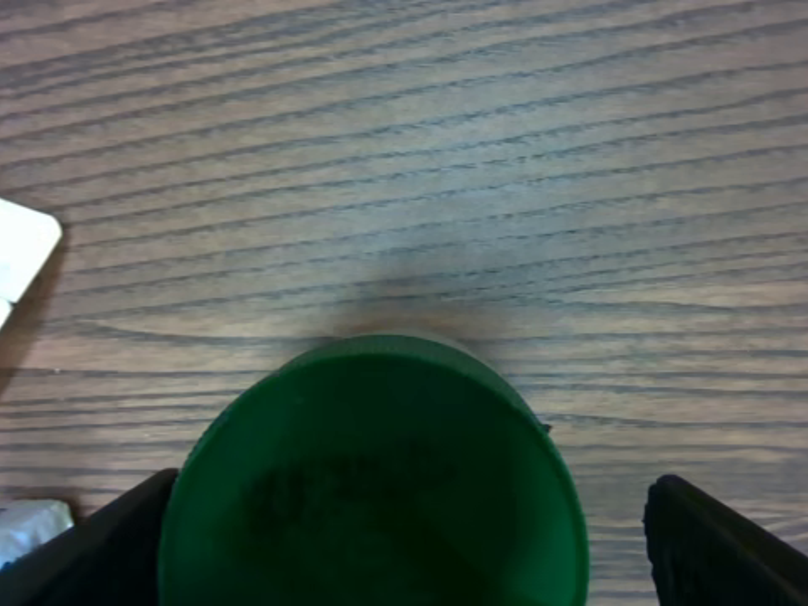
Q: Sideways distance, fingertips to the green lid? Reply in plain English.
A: In the left-right direction, the green lid is displaced from the claw by 0.8 cm to the left.
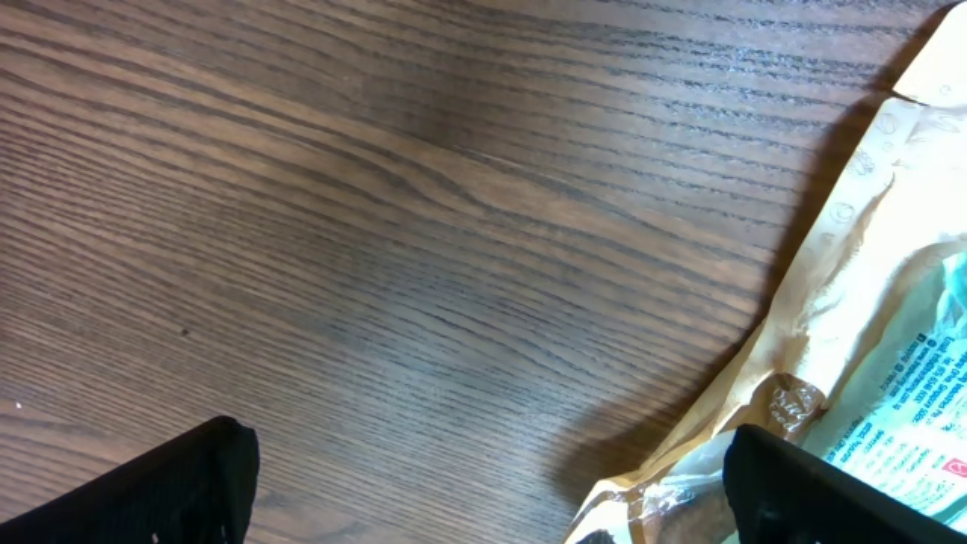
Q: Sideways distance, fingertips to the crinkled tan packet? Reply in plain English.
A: In the left-right direction, the crinkled tan packet is displaced from the claw by 11.5 cm to the right.
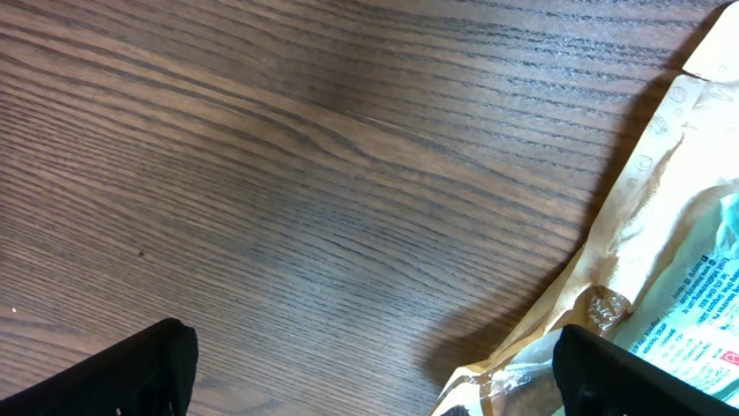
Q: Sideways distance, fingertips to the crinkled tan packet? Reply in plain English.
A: In the left-right direction, the crinkled tan packet is displaced from the claw by 11.6 cm to the right.
